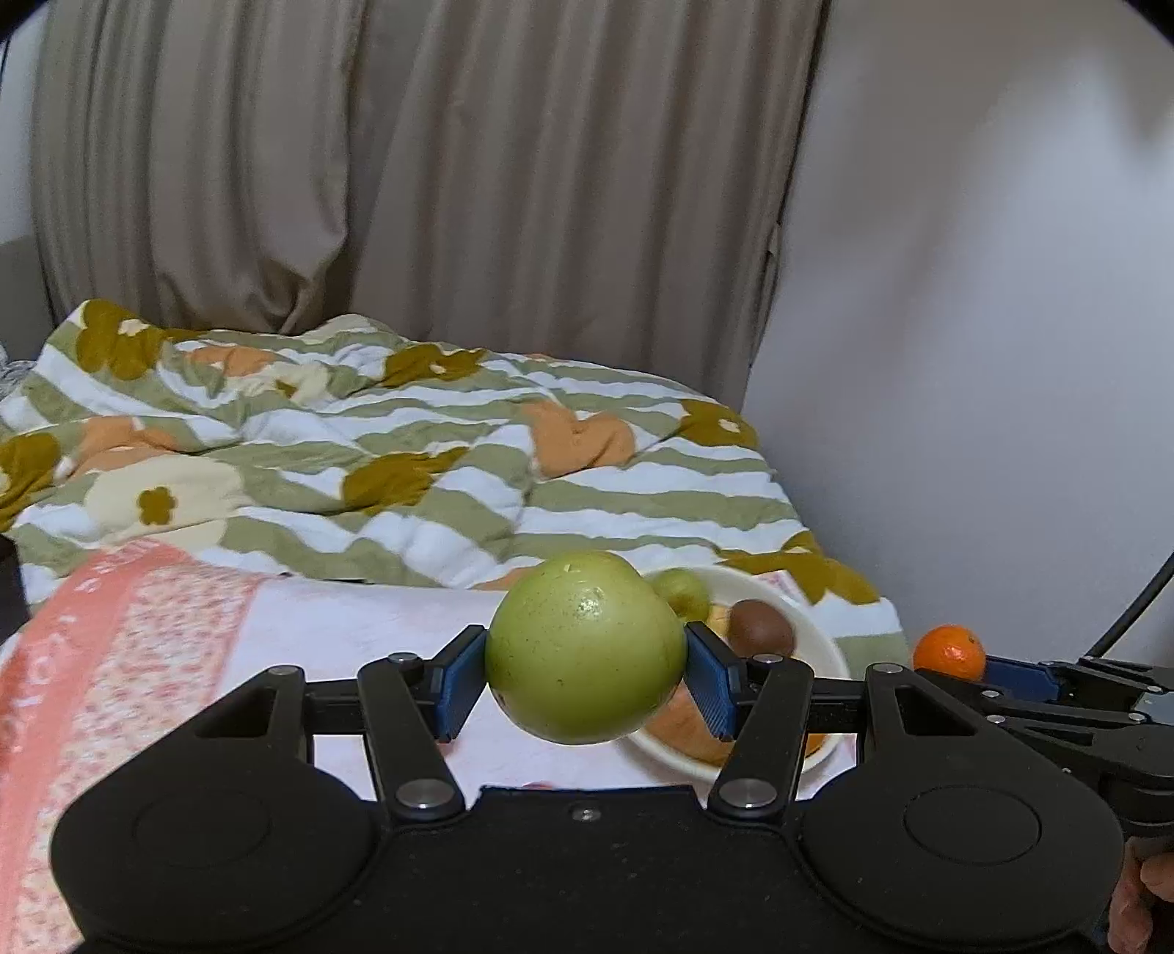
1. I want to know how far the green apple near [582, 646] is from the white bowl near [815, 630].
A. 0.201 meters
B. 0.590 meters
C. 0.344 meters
C.
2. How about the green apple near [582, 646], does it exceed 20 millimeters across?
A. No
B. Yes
B.
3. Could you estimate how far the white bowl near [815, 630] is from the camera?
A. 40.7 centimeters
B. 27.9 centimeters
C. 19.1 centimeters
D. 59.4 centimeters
A.
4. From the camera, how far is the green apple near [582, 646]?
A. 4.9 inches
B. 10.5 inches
A.
